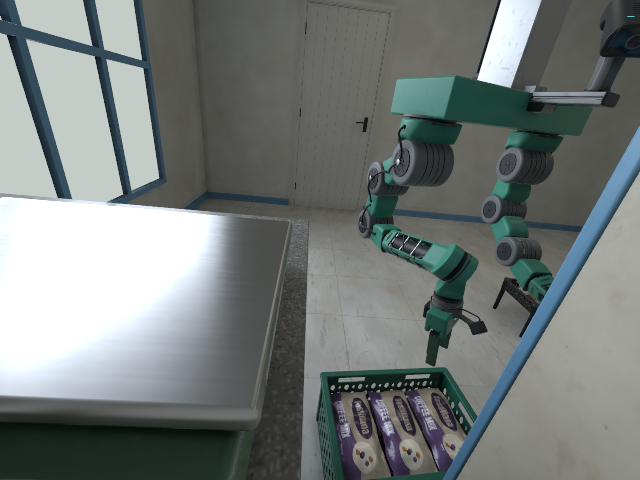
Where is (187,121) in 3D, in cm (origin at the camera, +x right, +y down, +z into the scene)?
(-127.4, -114.0, 263.9)

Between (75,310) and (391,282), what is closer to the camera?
(75,310)

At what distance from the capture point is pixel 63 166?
133.4 centimetres

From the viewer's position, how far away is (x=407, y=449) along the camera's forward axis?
82.7 cm

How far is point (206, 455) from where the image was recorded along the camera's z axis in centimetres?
12.0

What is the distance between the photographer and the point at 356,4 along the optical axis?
2.560 meters

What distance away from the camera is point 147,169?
2036 mm

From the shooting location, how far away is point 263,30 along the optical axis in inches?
103.85

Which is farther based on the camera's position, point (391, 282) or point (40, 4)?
point (391, 282)

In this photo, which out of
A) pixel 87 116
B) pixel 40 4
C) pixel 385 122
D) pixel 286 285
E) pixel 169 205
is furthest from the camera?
pixel 385 122

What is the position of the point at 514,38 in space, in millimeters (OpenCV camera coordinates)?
(462, -479, 652)

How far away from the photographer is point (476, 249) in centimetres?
276.1

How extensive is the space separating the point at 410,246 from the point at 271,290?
1.975 ft

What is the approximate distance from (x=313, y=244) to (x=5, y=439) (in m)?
2.362

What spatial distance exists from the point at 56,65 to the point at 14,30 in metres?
0.223

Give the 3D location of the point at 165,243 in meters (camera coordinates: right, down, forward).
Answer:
(-0.137, 0.003, 0.244)

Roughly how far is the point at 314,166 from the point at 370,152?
2.165 ft

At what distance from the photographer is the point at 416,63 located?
9.136 ft

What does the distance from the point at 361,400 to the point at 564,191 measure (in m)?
3.960

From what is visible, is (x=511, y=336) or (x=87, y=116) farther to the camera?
(x=511, y=336)

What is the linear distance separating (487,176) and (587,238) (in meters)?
3.499

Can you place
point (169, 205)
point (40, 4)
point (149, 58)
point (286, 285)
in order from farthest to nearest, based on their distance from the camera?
point (169, 205)
point (149, 58)
point (40, 4)
point (286, 285)

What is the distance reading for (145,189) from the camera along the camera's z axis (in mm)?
1970
